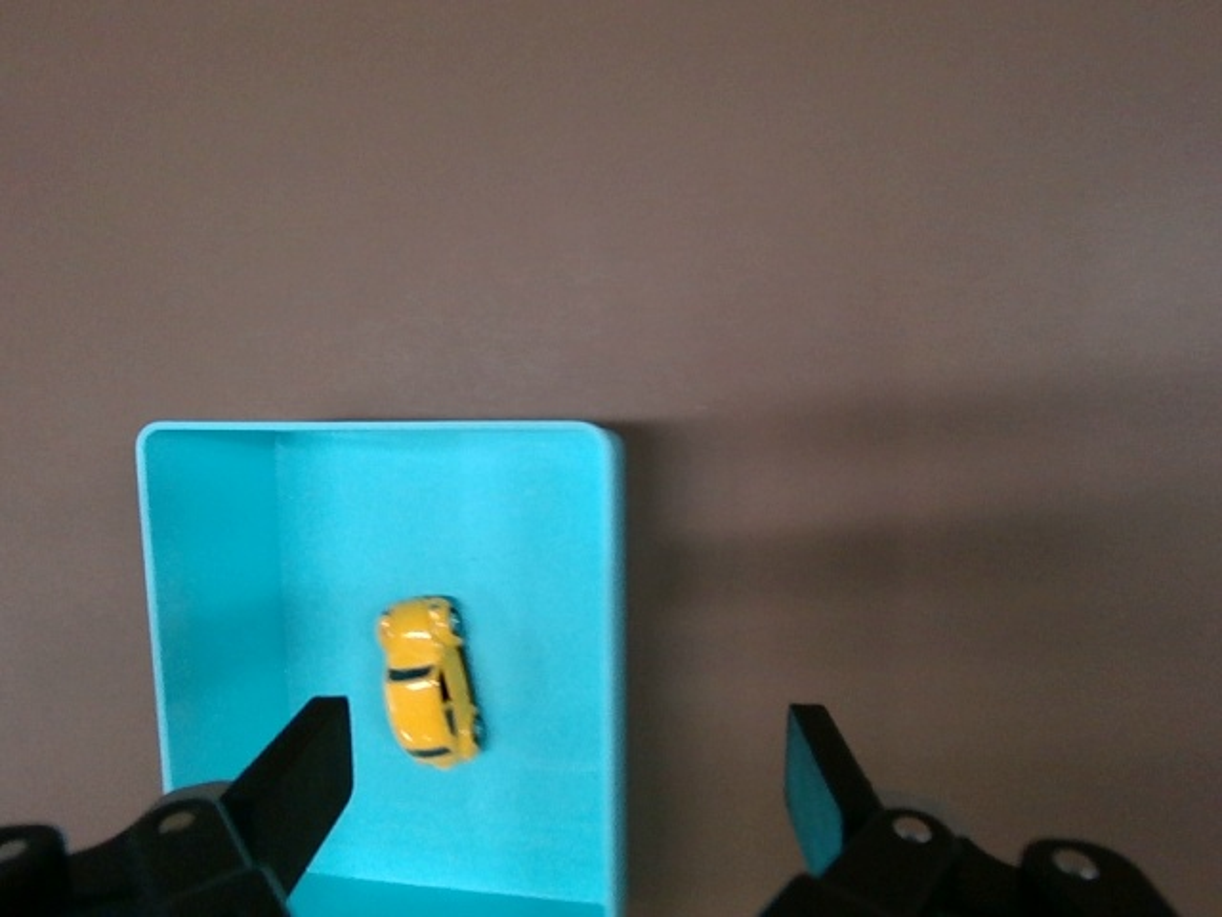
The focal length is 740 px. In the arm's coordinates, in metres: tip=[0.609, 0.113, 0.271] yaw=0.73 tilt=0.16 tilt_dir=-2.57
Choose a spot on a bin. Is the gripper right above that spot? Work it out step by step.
Bin: pixel (608, 575)
Spot straight below the gripper: (673, 542)
Gap right in the picture ≈ -0.023 m
Gap up in the picture ≈ 0.000 m
Picture right, in the arm's axes = (cos(yaw), sin(yaw)) = (cos(0.73), sin(0.73)) = (0.745, 0.667)
Picture up, in the arm's axes = (-sin(yaw), cos(yaw)) = (-0.667, 0.745)
Move = gap right × picture right + gap up × picture up = -0.023 × (0.745, 0.667) + 0.000 × (-0.667, 0.745) = (-0.017, -0.015) m
Target = tip + move = (0.609, 0.113) + (-0.017, -0.015) = (0.592, 0.098) m
Length of the move = √((-0.017)² + (-0.015)²) = 0.023 m
Lined up (within 0.02 m)? 0.023 ≥ 0.02, so no
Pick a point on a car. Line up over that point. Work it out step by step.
Car: pixel (424, 681)
Spot straight below the gripper: (673, 542)
Gap right in the picture ≈ -0.144 m
Gap up in the picture ≈ -0.077 m
Picture right, in the arm's axes = (cos(yaw), sin(yaw)) = (cos(0.73), sin(0.73)) = (0.745, 0.667)
Picture up, in the arm's axes = (-sin(yaw), cos(yaw)) = (-0.667, 0.745)
Move = gap right × picture right + gap up × picture up = -0.144 × (0.745, 0.667) + (-0.077) × (-0.667, 0.745) = (-0.056, -0.153) m
Target = tip + move = (0.609, 0.113) + (-0.056, -0.153) = (0.553, -0.040) m
Length of the move = √((-0.056)² + (-0.153)²) = 0.163 m
Lined up already (within 0.02 m)? 0.163 ≥ 0.02, so no
